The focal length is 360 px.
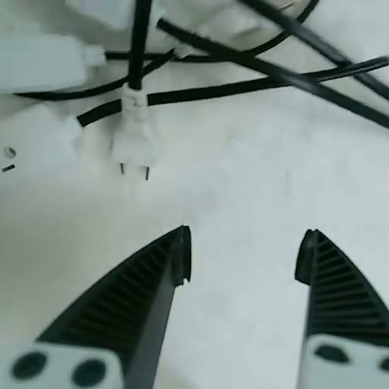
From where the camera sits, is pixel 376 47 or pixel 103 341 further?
pixel 376 47

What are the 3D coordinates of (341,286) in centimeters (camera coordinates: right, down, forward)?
(4.0, 2.5, 9.7)

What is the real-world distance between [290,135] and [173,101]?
6.0 cm

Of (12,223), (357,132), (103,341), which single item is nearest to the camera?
(103,341)

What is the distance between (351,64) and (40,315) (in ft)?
0.701

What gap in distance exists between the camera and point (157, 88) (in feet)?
0.561

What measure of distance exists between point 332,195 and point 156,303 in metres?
0.121

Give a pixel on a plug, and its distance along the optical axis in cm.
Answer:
(134, 145), 16.4 cm

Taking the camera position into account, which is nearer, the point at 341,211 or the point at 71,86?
the point at 71,86

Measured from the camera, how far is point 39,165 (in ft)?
0.548

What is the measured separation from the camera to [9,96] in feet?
0.584

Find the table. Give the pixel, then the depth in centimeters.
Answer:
(273, 195), 18.5 centimeters

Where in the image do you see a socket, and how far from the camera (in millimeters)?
(17, 149), 164 millimeters

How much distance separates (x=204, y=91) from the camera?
146mm

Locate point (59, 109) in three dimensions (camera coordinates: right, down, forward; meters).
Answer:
(-0.064, -0.040, 0.177)

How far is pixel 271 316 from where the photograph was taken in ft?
0.703

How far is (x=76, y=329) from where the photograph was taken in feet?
0.281

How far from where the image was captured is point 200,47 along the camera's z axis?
142 millimetres

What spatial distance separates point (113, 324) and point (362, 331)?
5.7cm

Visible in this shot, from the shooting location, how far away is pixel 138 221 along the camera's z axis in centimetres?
19.7
